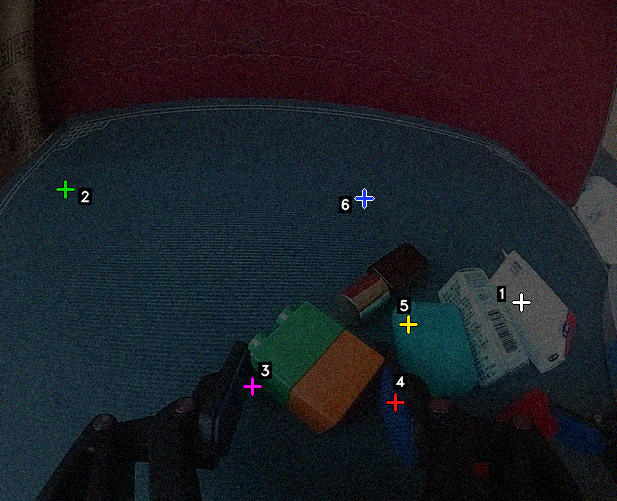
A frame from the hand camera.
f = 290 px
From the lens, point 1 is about 14 cm away.
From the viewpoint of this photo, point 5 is 13 cm away.
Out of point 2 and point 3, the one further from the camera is point 2.
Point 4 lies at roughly 8 cm from the camera.
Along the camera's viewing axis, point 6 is 23 cm out.
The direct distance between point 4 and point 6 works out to 18 cm.
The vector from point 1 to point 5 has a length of 9 cm.
